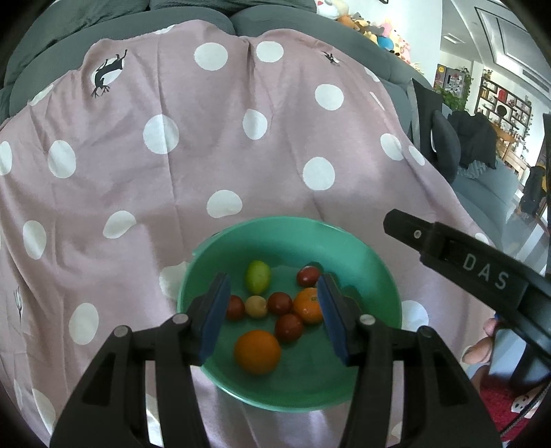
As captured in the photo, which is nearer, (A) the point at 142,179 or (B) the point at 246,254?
(B) the point at 246,254

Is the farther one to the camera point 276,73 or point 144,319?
point 276,73

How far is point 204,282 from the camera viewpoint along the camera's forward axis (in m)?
0.201

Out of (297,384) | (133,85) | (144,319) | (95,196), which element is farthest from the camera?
(95,196)

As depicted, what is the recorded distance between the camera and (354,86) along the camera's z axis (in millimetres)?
410

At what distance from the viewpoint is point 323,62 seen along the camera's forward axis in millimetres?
399

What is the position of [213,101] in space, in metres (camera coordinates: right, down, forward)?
(-0.115, -0.228, 0.329)

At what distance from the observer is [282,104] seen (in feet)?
1.314

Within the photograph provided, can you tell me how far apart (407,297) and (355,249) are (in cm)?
14.6

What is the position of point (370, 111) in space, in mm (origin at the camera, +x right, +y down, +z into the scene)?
(219, -264, 403)

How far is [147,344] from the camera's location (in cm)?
6.2

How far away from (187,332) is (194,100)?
0.369 metres

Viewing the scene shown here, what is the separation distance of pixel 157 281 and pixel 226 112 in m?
0.318

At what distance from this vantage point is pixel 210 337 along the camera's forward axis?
0.076 meters

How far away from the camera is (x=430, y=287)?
0.271m

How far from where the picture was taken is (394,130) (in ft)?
1.303

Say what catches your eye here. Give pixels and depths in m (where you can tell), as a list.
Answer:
- blanket (207, 155): 0.372 m
- green bowl (289, 224): 0.254 m
- red rug (499, 396)
- mandarin (307, 305): 0.210 m

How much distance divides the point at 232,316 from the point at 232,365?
0.181ft
